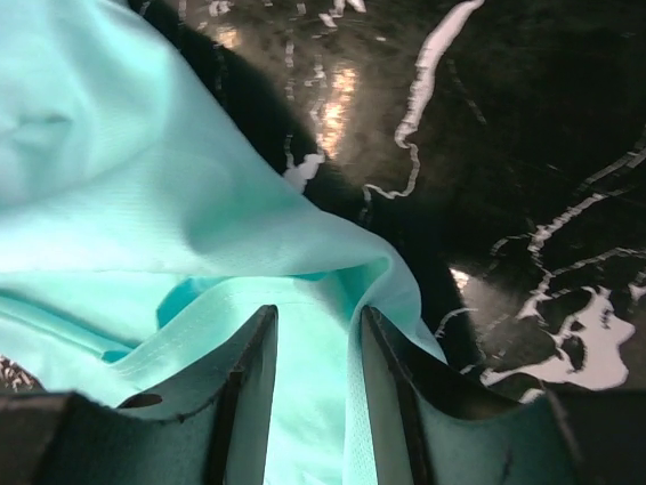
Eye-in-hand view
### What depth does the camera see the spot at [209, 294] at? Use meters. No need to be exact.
0.21 m

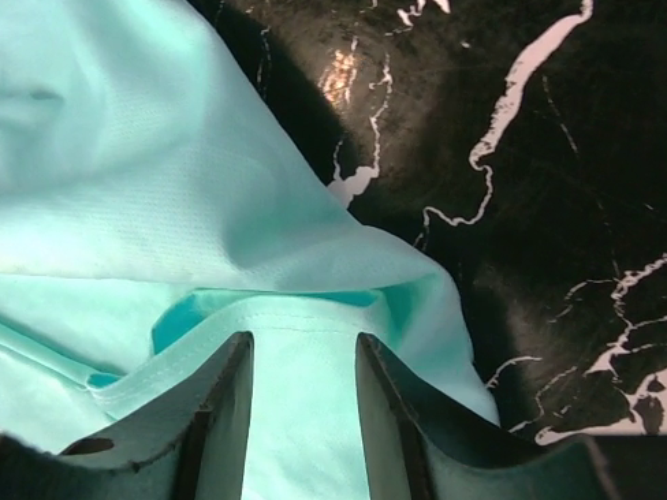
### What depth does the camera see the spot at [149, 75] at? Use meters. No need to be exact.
0.18 m

